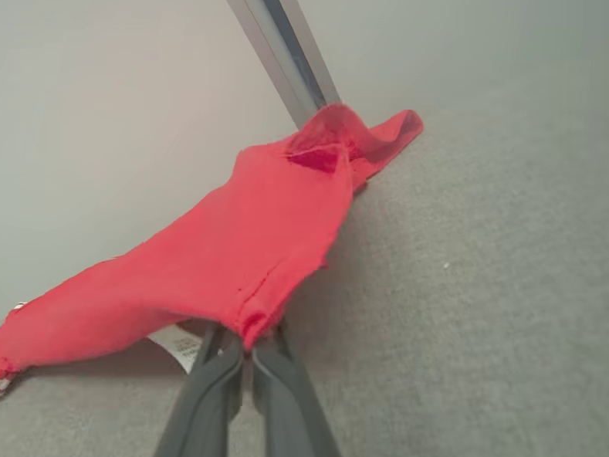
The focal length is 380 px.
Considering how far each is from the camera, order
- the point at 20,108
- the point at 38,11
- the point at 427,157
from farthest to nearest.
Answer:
1. the point at 20,108
2. the point at 38,11
3. the point at 427,157

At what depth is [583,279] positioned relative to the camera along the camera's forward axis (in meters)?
0.133

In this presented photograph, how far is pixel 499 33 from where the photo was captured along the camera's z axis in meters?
0.497

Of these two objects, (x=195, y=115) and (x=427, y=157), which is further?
(x=195, y=115)

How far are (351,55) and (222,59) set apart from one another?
6.44 inches

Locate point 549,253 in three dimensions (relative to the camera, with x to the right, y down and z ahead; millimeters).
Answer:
(84, 9, 145)

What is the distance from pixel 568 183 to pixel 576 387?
0.291 ft

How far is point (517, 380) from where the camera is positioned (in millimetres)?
116

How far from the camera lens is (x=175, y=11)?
1.554ft

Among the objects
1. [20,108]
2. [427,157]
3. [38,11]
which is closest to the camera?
[427,157]

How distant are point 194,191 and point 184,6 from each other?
0.258m

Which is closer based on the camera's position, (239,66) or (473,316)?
(473,316)

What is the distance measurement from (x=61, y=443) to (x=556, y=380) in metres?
0.219

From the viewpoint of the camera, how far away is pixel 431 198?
19.7 cm

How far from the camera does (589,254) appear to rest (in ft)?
0.455

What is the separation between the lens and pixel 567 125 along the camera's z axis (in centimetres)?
19.5

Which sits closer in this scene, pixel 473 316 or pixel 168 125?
pixel 473 316

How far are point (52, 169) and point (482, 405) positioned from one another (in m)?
0.697

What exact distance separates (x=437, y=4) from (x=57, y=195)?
0.634 m

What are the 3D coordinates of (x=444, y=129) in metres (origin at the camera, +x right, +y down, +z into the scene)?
(0.080, -0.057, 0.245)

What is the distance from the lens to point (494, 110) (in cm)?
23.5

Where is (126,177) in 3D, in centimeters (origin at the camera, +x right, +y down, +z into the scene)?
(-29.8, -8.8, 60.7)

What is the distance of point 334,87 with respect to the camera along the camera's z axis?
53.8 cm
